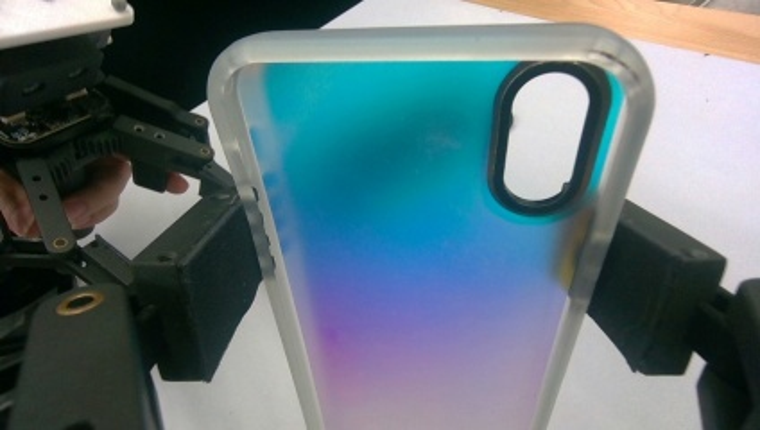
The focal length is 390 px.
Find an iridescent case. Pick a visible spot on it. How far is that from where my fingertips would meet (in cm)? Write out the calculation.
Where the fingertips would meet: pixel (409, 244), depth ≈ 11.2 cm
Iridescent case: pixel (431, 269), depth ≈ 9.0 cm
Ahead = object depth - fingertip depth = 9.0 - 11.2 = -2.2 cm
Right of the fingertips ≈ 0.3 cm
Down from the fingertips ≈ 0.4 cm
Total distance = √(ahead² + right² + down²) = √((-2.2)² + 0.3² + 0.4²) = 2.3 cm
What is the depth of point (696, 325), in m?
0.07
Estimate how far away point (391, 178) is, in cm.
7.8
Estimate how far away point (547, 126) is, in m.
0.30
